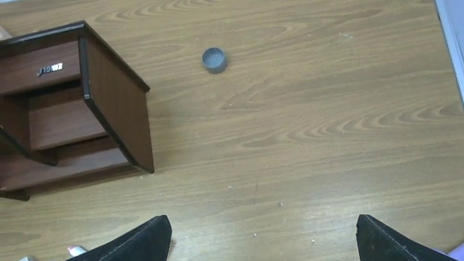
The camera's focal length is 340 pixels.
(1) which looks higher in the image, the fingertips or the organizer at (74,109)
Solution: the organizer at (74,109)
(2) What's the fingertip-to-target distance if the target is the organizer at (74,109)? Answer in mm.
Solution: around 329 mm
